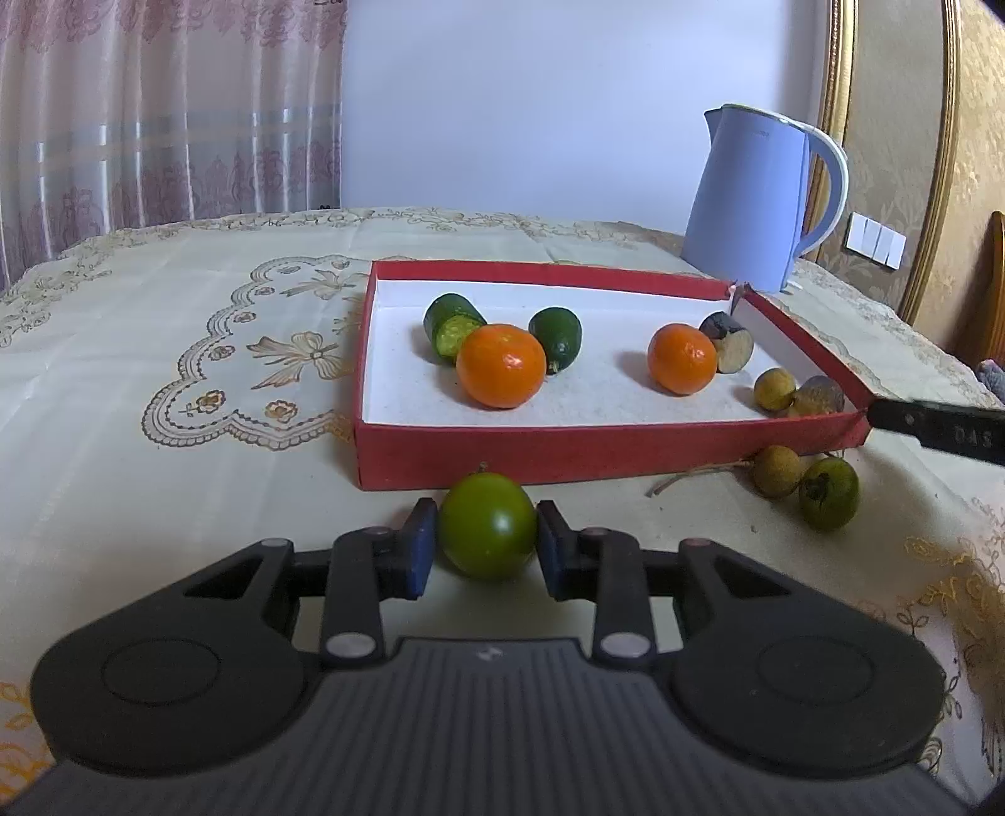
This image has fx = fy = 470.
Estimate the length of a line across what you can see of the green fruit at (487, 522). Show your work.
Actual size ≈ 3.5 cm
Edge pixels: (485, 581), (490, 473)
Size in the image = √((490 - 485)² + (581 - 473)²) = 108 px
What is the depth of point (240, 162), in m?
0.883
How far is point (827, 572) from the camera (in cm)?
15.5
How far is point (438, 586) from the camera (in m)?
0.147
